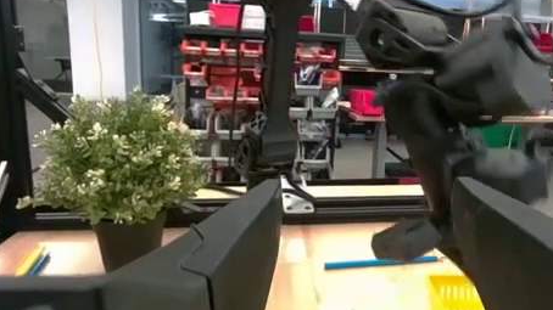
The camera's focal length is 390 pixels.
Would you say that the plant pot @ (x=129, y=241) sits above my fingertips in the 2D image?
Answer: No
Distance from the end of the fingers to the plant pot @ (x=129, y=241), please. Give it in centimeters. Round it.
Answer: Roughly 44 cm
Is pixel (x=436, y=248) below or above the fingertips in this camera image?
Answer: Below
